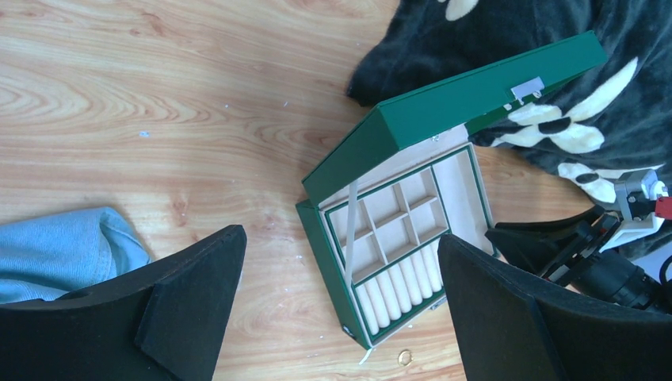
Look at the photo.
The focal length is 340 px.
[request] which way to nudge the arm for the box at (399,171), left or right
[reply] Right
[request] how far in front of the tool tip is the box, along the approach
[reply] 0.188 m
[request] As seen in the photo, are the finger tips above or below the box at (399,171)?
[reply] Below
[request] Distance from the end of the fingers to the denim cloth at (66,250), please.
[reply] 0.251 m
